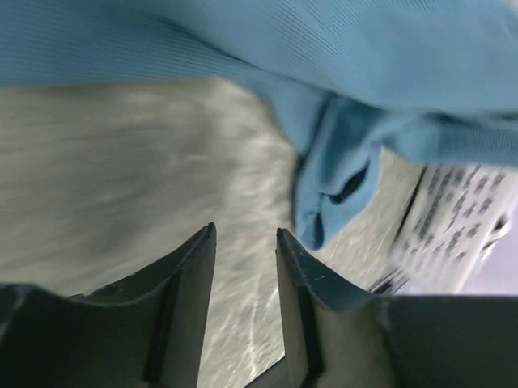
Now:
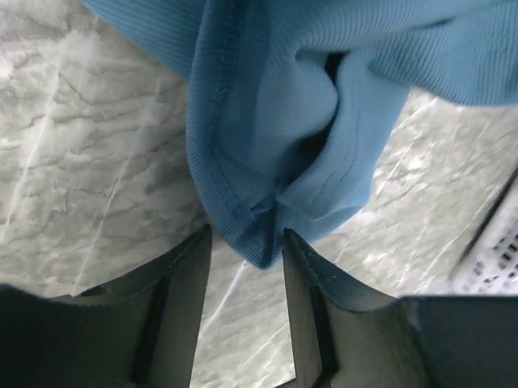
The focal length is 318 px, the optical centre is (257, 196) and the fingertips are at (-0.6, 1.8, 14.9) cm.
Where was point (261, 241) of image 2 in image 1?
[313, 233]
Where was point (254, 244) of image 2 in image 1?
[310, 235]
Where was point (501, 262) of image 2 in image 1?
[420, 235]
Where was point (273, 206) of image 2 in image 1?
[319, 212]
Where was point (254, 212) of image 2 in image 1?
[310, 215]
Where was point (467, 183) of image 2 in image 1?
[397, 189]
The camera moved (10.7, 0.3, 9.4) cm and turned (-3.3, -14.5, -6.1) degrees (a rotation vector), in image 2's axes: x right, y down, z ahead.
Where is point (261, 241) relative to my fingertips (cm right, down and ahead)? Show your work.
Match in image 1: (313, 233)
Lens distortion: small
Corrected for the turn = (313, 233) rotated by (3.3, 14.5, 6.1) degrees = (397, 227)
Parallax in x = 397 - 261 = 136 px
Pixels from centre = 397 - 257 = 140 px
Depth = (focal length * move right - pixels from centre * move ahead) / parallax = (318 * 10.7 - 140 * 9.4) / 136 = (3402.6 - 1316) / 136 = 2086.6 / 136 = 15.3 cm
Right of the camera = (x - centre x) * depth / focal length = (261 - 257) * 15.3 / 318 = 0.2 cm
Down from the camera = (y - centre y) * depth / focal length = (241 - 196) * 15.3 / 318 = 2.2 cm
Offset = (right, down, depth) - fingertips = (0.2, 2.2, 15.3) - (-0.6, 1.8, 14.9) = (0.8, 0.4, 0.4) cm
Between the fingers? yes
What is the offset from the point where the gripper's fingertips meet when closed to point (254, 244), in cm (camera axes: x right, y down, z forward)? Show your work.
Match in image 1: (310, 235)
Lens distortion: small
Corrected for the turn = (310, 235) rotated by (3.3, 14.5, 6.1) degrees = (394, 229)
Parallax in x = 394 - 254 = 140 px
Pixels from centre = 394 - 257 = 137 px
Depth = (focal length * move right - pixels from centre * move ahead) / parallax = (318 * 10.7 - 137 * 9.4) / 140 = (3402.6 - 1287.8) / 140 = 2114.8 / 140 = 15.1 cm
Right of the camera = (x - centre x) * depth / focal length = (254 - 257) * 15.1 / 318 = -0.1 cm
Down from the camera = (y - centre y) * depth / focal length = (244 - 196) * 15.1 / 318 = 2.3 cm
Offset = (right, down, depth) - fingertips = (-0.1, 2.3, 15.1) - (-0.6, 1.8, 14.9) = (0.5, 0.5, 0.2) cm
Between the fingers? yes
